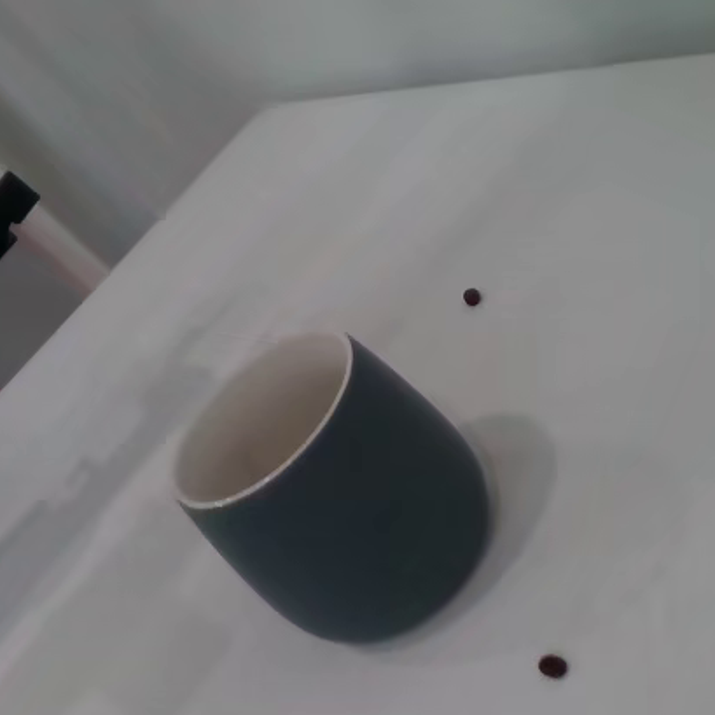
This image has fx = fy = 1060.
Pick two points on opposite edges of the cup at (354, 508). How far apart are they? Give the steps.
Real span ≈ 11.5 cm
Edge pixels: (227, 381), (448, 602)
Span in the image = √((448 − 227)² + (602 − 381)²) = 313 px
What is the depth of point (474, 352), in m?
0.465
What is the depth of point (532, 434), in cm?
41.0
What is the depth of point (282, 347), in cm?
38.6
